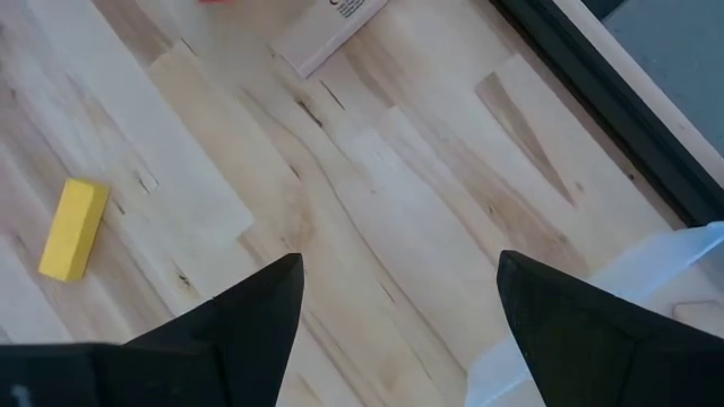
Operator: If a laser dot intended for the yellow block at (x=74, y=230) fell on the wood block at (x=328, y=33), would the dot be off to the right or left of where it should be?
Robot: right
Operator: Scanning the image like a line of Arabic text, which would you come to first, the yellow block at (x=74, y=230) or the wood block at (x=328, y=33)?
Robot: the wood block
